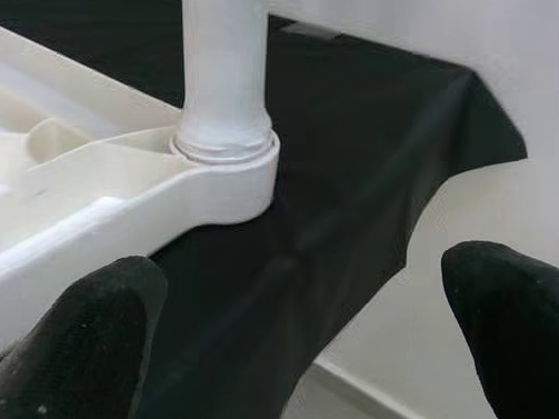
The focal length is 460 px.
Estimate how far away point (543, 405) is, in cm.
6.9
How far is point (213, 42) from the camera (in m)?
0.192
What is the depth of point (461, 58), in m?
0.466
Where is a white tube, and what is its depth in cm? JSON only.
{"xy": [227, 128], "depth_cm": 20.5}
